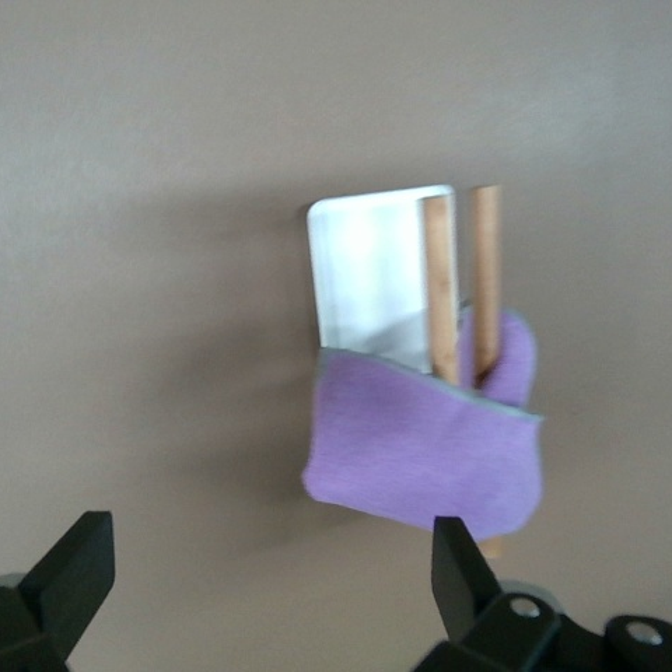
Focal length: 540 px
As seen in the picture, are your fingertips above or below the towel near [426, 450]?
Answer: below
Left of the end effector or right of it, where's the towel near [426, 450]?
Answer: right
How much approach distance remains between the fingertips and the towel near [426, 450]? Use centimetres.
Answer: 11.7 centimetres
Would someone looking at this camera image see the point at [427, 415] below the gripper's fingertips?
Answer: no
